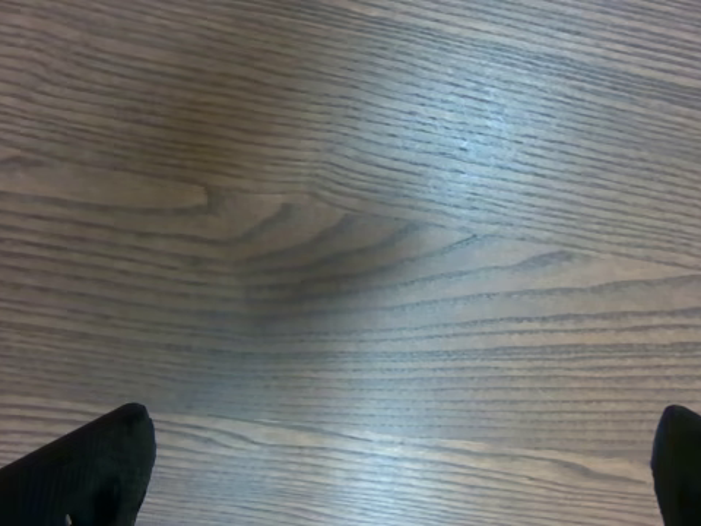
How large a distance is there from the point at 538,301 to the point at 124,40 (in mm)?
235

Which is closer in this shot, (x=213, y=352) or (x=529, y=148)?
(x=529, y=148)

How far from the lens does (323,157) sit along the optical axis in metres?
0.23

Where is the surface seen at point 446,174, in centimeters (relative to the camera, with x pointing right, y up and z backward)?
(4.8, 4.4, -23.2)

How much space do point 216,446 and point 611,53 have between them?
11.38 inches

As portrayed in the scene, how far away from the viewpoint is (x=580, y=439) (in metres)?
0.27

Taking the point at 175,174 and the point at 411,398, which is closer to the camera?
the point at 175,174

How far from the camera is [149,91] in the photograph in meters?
0.22

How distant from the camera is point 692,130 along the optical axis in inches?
8.89

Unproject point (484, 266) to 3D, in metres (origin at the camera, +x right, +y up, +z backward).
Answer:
(0.070, -0.002, -0.244)

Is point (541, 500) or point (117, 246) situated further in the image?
point (541, 500)

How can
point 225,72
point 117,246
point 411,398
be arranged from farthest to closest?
1. point 411,398
2. point 117,246
3. point 225,72

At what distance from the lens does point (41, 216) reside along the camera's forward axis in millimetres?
237

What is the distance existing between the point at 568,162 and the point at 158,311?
221mm

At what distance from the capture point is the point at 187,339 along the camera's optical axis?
9.97 inches

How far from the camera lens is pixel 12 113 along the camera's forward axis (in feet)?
0.74

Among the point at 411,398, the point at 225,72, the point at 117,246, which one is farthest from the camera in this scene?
the point at 411,398

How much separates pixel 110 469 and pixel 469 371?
0.681ft

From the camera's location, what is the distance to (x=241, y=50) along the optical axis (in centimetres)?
21.8

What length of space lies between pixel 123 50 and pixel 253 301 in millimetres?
128

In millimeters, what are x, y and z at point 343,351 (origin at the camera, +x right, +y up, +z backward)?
(-3, -47, -256)

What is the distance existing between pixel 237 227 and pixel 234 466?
13.7 centimetres

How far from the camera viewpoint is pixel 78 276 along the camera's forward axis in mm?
245
